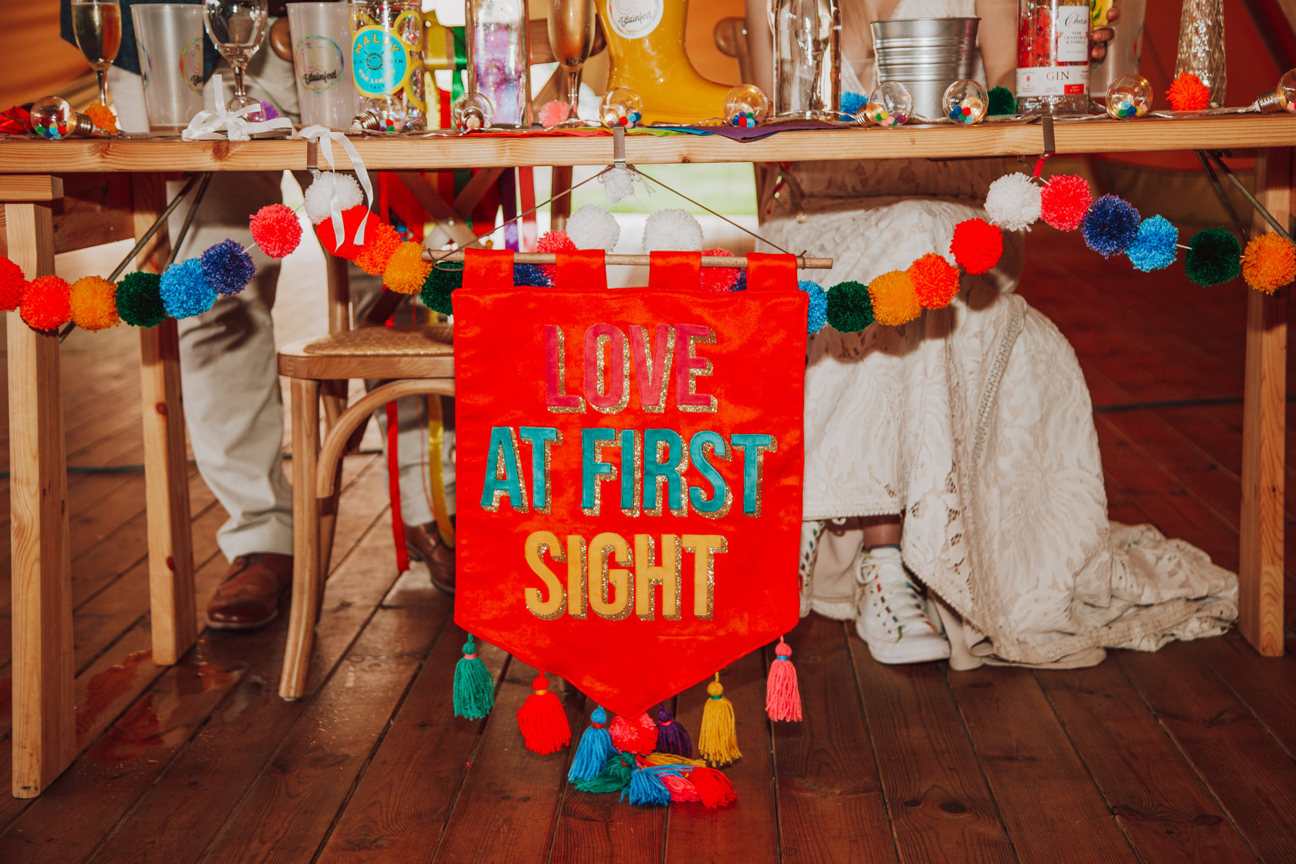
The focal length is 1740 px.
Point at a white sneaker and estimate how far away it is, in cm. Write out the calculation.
Pixel: (896, 613)
Endpoints: (867, 552), (919, 662)
Size in pixels = sqrt((919 - 867)^2 + (662 - 552)^2) = 122 px
Actual size ≈ 17.6 cm
Depth = focal length * actual size / size in pixels = 1740 * 17.6 / 122 = 251.0 cm
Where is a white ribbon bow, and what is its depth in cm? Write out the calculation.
Pixel: (355, 166)
Endpoints: (325, 126), (359, 245)
Size in pixels = sqrt((359 - 325)^2 + (245 - 126)^2) = 124 px
Actual size ≈ 14.2 cm
Depth = focal length * actual size / size in pixels = 1740 * 14.2 / 124 = 199.3 cm
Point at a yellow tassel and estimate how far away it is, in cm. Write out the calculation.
Pixel: (718, 728)
Endpoints: (715, 674), (721, 764)
Size in pixels = sqrt((721 - 715)^2 + (764 - 674)^2) = 90 px
Actual size ≈ 11.2 cm
Depth = focal length * actual size / size in pixels = 1740 * 11.2 / 90 = 216.5 cm
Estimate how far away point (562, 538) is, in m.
2.04
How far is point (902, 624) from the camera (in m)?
2.50
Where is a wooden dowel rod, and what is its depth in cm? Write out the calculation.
Pixel: (636, 260)
Endpoints: (423, 257), (831, 265)
Size in pixels = sqrt((831 - 423)^2 + (265 - 257)^2) = 408 px
Actual size ≈ 47.1 cm
Depth = focal length * actual size / size in pixels = 1740 * 47.1 / 408 = 200.9 cm
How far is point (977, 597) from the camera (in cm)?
244.8
